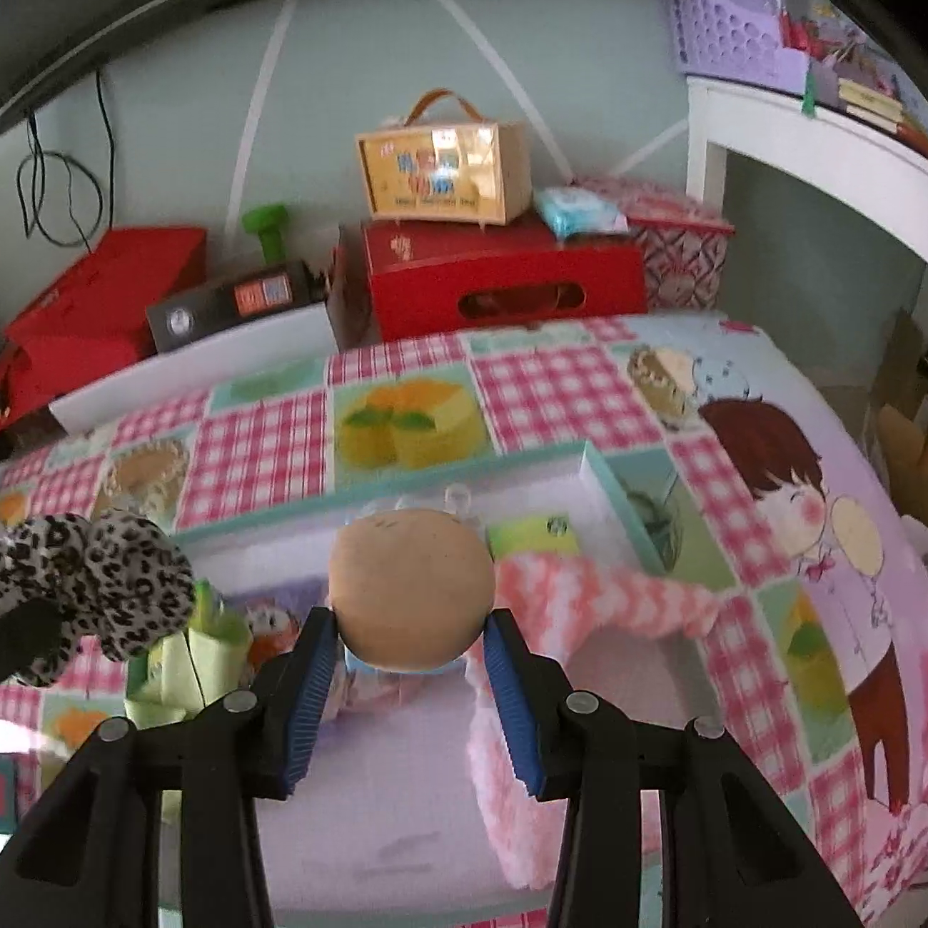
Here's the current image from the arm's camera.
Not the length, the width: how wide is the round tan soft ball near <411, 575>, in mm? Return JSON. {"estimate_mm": 44}
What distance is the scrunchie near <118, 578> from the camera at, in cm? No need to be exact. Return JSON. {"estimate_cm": 12}
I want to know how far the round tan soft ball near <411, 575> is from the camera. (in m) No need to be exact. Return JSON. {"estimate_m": 0.12}
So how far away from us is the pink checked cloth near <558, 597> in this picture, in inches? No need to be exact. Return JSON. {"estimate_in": 6}
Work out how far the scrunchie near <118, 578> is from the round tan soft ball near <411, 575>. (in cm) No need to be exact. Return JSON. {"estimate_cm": 10}
